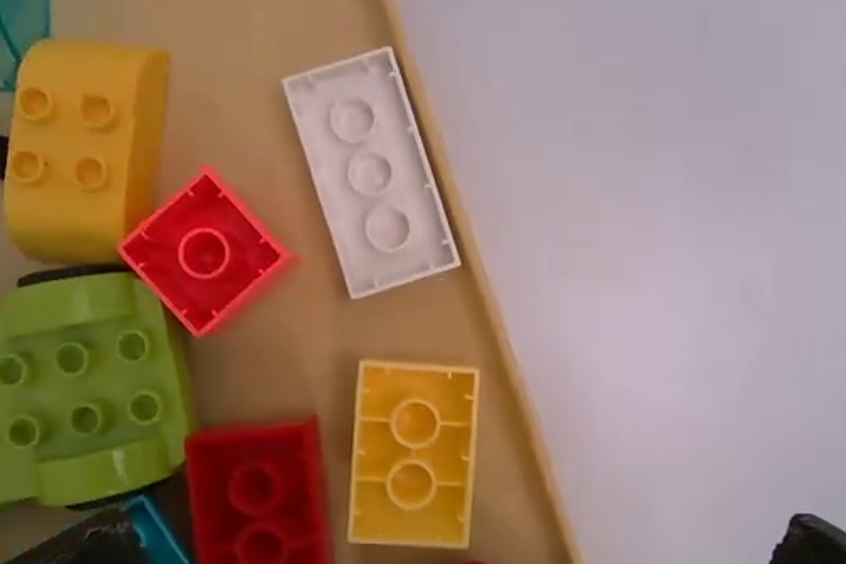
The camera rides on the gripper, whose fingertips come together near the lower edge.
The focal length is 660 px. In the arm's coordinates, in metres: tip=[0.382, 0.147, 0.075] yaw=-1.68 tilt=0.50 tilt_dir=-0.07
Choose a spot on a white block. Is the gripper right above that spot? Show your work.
White block: at (370, 173)
Going straight down, the gripper lands at: (463, 454)
Gap right in the picture ≈ -0.026 m
Gap up in the picture ≈ 0.077 m
Picture right, in the arm's axes = (cos(yaw), sin(yaw)) = (cos(-1.68), sin(-1.68)) = (-0.109, -0.994)
Picture up, in the arm's axes = (-sin(yaw), cos(yaw)) = (0.994, -0.109)
Move = gap right * picture right + gap up * picture up = -0.026 * (-0.109, -0.994) + 0.077 * (0.994, -0.109) = (0.079, 0.017) m
New position = tip + move = (0.382, 0.147) + (0.079, 0.017) = (0.461, 0.164) m
Distance to move = sqrt(0.079^2 + 0.017^2) = 0.081 m
Lined up (within 0.02 m)? 0.081 >= 0.02, so no
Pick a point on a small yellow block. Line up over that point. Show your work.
Small yellow block: at (415, 454)
Going straight down, the gripper lands at: (463, 454)
Gap right in the picture ≈ -0.012 m
Gap up in the picture ≈ 0.000 m
Picture right, in the arm's axes = (cos(yaw), sin(yaw)) = (cos(-1.68), sin(-1.68)) = (-0.109, -0.994)
Picture up, in the arm's axes = (-sin(yaw), cos(yaw)) = (0.994, -0.109)
Move = gap right * picture right + gap up * picture up = -0.012 * (-0.109, -0.994) + 0.000 * (0.994, -0.109) = (0.001, 0.012) m
New position = tip + move = (0.382, 0.147) + (0.001, 0.012) = (0.383, 0.159) m
Distance to move = sqrt(0.001^2 + 0.012^2) = 0.012 m
Lined up before the move (within 0.02 m)? 0.012 < 0.02, so yes
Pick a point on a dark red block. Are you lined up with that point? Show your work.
Dark red block: at (264, 544)
Going straight down, the gripper lands at: (463, 454)
Gap right in the picture ≈ -0.053 m
Gap up in the picture ≈ -0.024 m
Picture right, in the arm's axes = (cos(yaw), sin(yaw)) = (cos(-1.68), sin(-1.68)) = (-0.109, -0.994)
Picture up, in the arm's axes = (-sin(yaw), cos(yaw)) = (0.994, -0.109)
Move = gap right * picture right + gap up * picture up = -0.053 * (-0.109, -0.994) + (-0.024) * (0.994, -0.109) = (-0.018, 0.055) m
New position = tip + move = (0.382, 0.147) + (-0.018, 0.055) = (0.364, 0.202) m
Distance to move = sqrt((-0.018)^2 + 0.055^2) = 0.058 m
Lined up (within 0.02 m)? 0.058 >= 0.02, so no
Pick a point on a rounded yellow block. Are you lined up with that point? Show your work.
Rounded yellow block: at (84, 150)
Going straight down, the gripper lands at: (463, 454)
Gap right in the picture ≈ -0.098 m
Gap up in the picture ≈ 0.081 m
Picture right, in the arm's axes = (cos(yaw), sin(yaw)) = (cos(-1.68), sin(-1.68)) = (-0.109, -0.994)
Picture up, in the arm's axes = (-sin(yaw), cos(yaw)) = (0.994, -0.109)
Move = gap right * picture right + gap up * picture up = -0.098 * (-0.109, -0.994) + 0.081 * (0.994, -0.109) = (0.091, 0.089) m
New position = tip + move = (0.382, 0.147) + (0.091, 0.089) = (0.473, 0.236) m
Distance to move = sqrt(0.091^2 + 0.089^2) = 0.127 m
Lined up (within 0.02 m)? 0.127 >= 0.02, so no
